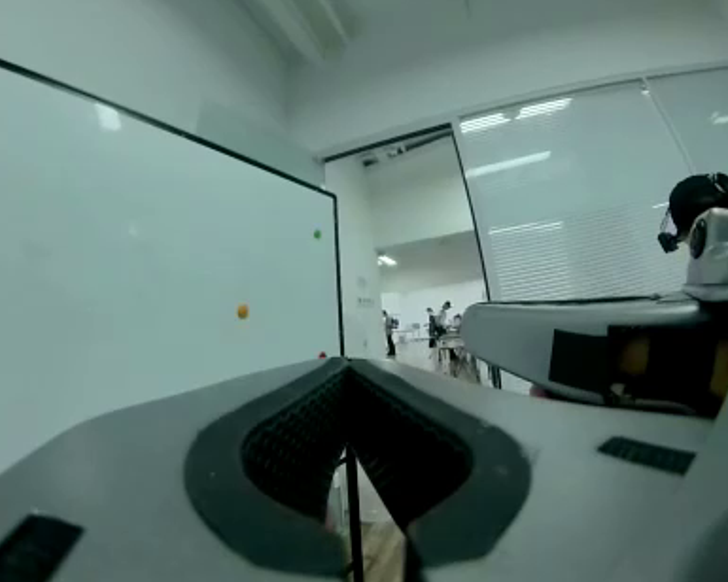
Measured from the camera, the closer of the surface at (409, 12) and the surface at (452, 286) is the surface at (409, 12).
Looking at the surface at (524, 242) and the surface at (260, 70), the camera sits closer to the surface at (524, 242).
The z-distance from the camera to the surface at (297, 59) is 189 cm.
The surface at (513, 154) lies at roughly 134 cm from the camera.
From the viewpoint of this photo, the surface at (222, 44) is 124 cm away.
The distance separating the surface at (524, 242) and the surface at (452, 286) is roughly 286 cm.
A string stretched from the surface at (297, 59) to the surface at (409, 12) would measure 105 cm.
